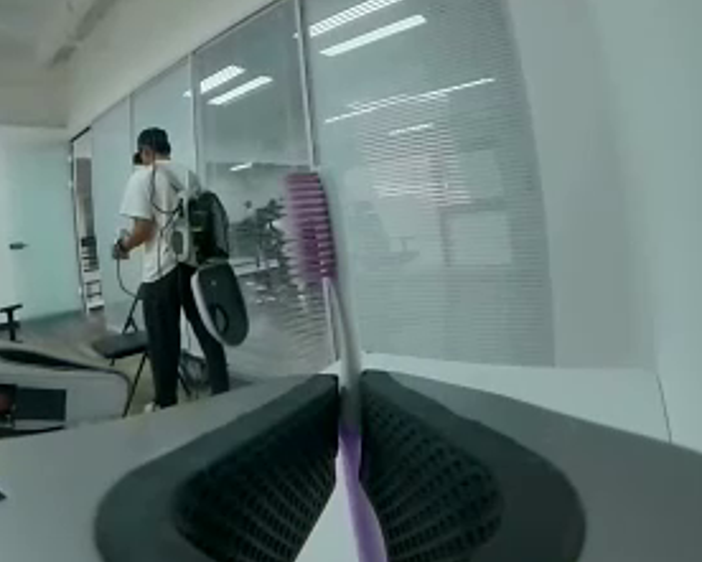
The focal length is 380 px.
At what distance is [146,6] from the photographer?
2626 mm

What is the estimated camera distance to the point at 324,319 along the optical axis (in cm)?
215.6

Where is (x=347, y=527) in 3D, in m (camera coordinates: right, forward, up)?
(-0.004, 0.397, -0.265)

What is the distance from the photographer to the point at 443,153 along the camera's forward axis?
1.546 metres

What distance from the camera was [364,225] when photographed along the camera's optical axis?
73.22 inches

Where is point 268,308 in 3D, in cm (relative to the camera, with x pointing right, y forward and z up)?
(-51.1, 240.8, -18.1)

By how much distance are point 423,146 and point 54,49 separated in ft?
15.272

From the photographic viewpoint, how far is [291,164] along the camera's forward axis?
204.8 cm

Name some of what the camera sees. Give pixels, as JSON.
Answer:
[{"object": "brush", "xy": [311, 222]}]

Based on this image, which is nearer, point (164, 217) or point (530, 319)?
point (530, 319)

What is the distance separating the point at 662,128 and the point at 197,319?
7.296 ft

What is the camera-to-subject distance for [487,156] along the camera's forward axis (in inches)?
56.89

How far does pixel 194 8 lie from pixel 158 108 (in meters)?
0.870

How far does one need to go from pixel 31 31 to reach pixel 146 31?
6.313 feet

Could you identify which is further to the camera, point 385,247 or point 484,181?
point 385,247

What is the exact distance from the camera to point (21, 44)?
10.394 feet

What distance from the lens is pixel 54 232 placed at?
4190mm

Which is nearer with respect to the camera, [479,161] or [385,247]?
[479,161]
